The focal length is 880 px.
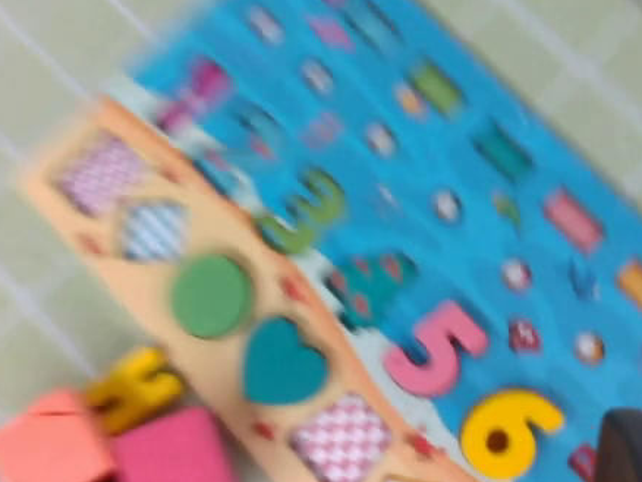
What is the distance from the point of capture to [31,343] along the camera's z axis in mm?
372

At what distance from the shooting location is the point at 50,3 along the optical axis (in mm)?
403

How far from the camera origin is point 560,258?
37.4 cm

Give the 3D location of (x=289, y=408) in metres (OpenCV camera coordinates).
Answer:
(-0.013, 0.069, 0.364)

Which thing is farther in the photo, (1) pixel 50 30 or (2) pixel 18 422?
(1) pixel 50 30

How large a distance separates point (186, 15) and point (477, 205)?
0.16m

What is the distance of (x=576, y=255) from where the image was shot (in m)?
0.37

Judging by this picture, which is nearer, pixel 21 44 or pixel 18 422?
pixel 18 422

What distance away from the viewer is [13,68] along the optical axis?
1.302 ft

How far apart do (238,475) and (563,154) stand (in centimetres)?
19.2

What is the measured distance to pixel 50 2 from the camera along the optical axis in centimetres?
40.3

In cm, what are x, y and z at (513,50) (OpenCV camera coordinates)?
(8.5, -8.4, 39.2)

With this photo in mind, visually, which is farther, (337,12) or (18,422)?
(337,12)

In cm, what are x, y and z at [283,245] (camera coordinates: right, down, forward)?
(-1.6, 0.2, 37.9)

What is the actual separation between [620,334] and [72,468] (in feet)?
0.73

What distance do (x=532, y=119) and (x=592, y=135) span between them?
2.6 centimetres

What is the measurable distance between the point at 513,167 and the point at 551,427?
0.11 metres

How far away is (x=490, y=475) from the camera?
355mm

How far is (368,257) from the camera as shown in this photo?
0.38 metres

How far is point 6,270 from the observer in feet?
1.24

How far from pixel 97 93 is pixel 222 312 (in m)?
0.12
